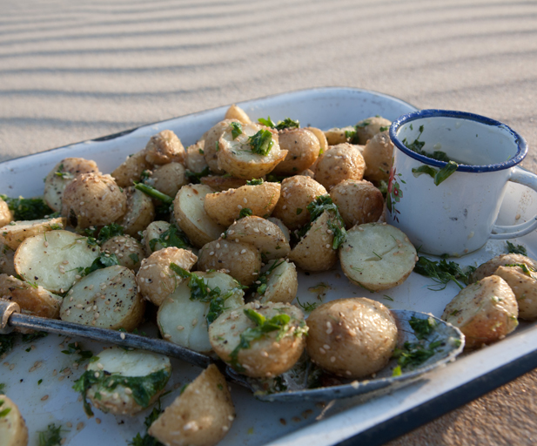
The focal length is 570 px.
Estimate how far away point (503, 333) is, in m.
0.270
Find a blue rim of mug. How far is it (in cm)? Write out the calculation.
Pixel: (460, 116)
Endpoints: (391, 128), (526, 151)
Size in pixels = √((526 − 391)² + (151 − 128)²) = 137 px
Physical size ≈ 7.5 cm
Depth = focal length × physical size / size in pixels = 570 × 7.5 / 137 = 31.2 cm
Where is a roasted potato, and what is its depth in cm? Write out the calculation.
Pixel: (264, 346)
Endpoints: (210, 340), (305, 336)
Size in pixels = √((305 − 210)² + (340 − 336)²) = 95 px
Physical size ≈ 4.1 cm
Depth = focal length × physical size / size in pixels = 570 × 4.1 / 95 = 24.6 cm
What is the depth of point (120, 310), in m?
0.292
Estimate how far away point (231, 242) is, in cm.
30.6
